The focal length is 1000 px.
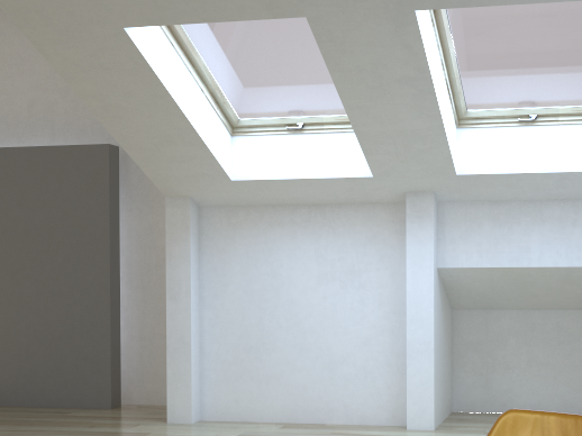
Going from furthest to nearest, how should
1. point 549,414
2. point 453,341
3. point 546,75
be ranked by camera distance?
point 453,341
point 546,75
point 549,414

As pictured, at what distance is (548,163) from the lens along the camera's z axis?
263 inches

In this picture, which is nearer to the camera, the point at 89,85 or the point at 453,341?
the point at 89,85

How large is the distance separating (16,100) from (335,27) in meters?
4.65

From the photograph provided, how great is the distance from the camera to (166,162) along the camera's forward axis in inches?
283

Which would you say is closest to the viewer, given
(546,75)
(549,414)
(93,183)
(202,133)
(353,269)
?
(549,414)

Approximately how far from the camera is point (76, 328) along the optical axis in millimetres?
8635

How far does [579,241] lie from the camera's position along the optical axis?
22.9 feet

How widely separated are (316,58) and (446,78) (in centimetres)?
84

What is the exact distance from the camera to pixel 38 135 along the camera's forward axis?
919 centimetres

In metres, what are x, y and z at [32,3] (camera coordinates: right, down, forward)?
(-1.38, -1.14, 5.62)

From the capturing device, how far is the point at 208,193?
7.58 meters

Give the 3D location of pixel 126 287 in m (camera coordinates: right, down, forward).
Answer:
(-1.43, 0.61, 8.87)

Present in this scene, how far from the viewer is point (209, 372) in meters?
7.71

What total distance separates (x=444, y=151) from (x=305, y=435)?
7.16 feet

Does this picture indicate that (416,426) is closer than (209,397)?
Yes

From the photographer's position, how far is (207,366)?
7716mm

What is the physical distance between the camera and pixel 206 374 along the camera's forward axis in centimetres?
771

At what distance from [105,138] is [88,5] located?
3.51 m

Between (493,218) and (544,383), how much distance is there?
157 centimetres

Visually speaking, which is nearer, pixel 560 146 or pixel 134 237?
pixel 560 146

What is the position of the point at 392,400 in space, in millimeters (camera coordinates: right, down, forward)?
(751, 1352, 7283)

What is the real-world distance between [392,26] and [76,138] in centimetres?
442
